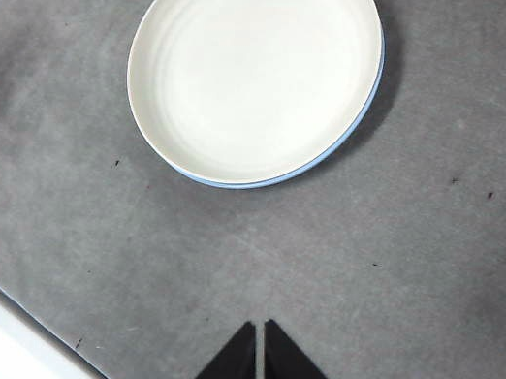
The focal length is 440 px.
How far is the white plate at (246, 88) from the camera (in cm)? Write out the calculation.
Real span ≈ 19.7 cm
Opposite edges: (129, 93), (373, 93)
Apparent span = 373 − 129 = 244 px
Depth = focal length × real span ÷ apparent span = 440 × 19.7 ÷ 244 = 35.5 cm
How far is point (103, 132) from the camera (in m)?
0.41
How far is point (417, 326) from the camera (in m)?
0.28
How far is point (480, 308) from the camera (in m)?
0.28
